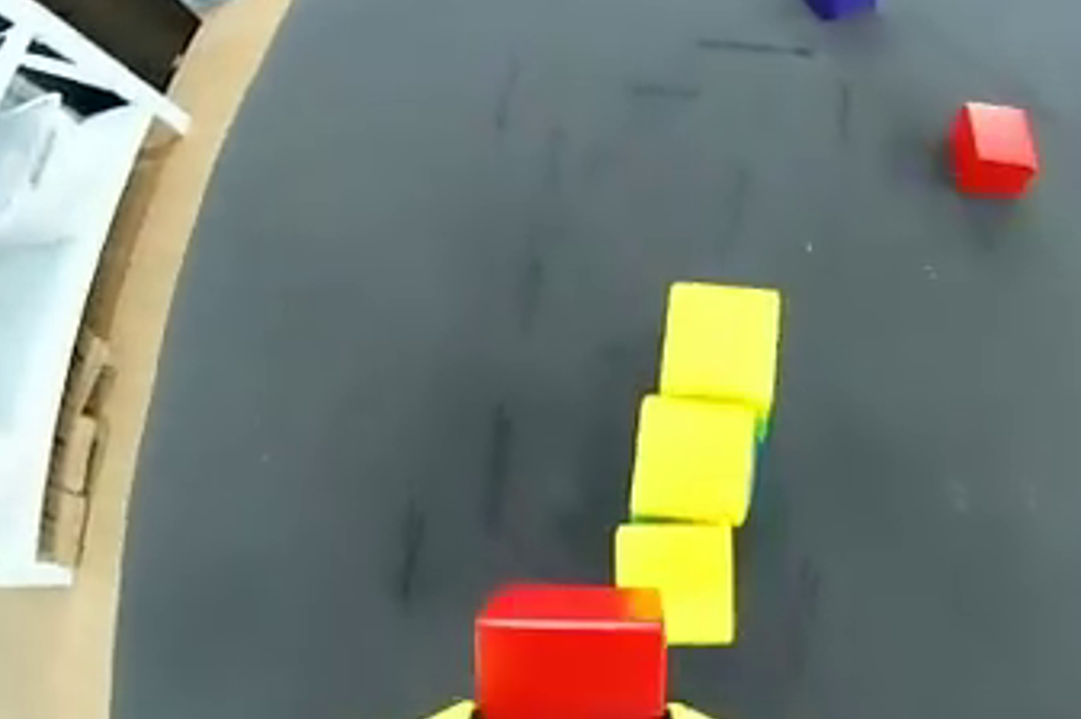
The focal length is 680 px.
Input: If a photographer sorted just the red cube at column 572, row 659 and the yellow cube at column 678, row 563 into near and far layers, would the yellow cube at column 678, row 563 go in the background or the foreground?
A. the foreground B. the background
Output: B
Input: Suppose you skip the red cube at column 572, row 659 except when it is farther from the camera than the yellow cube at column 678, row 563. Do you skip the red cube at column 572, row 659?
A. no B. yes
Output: B
